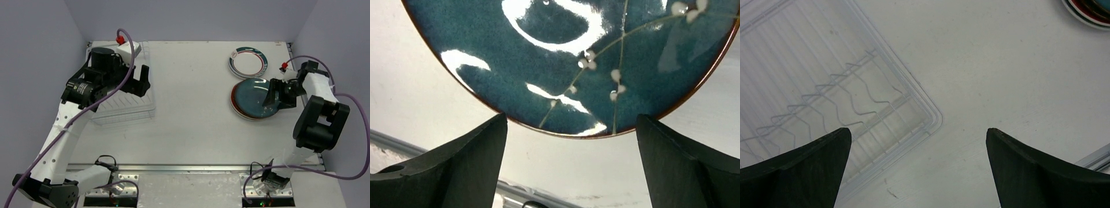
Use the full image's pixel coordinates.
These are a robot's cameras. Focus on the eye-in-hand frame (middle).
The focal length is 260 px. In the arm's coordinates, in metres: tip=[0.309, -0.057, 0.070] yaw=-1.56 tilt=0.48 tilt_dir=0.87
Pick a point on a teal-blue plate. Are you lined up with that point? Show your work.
Teal-blue plate: pixel (570, 12)
Spot straight below the gripper: (589, 89)
Gap right in the image ~ -0.021 m
Gap up in the image ~ 0.046 m
Image right, in the arm's axes = (cos(yaw), sin(yaw)) = (cos(-1.56), sin(-1.56)) = (0.011, -1.000)
Image up, in the arm's axes = (-sin(yaw), cos(yaw)) = (1.000, 0.011)
Move = gap right * image right + gap up * image up = -0.021 * (0.011, -1.000) + 0.046 * (1.000, 0.011) = (0.046, 0.022) m
Goal = tip + move = (0.309, -0.057) + (0.046, 0.022) = (0.355, -0.035) m
Length of the move = sqrt(0.046**2 + 0.022**2) = 0.051 m
Lined up (within 0.02 m)? 0.051 >= 0.02, so no
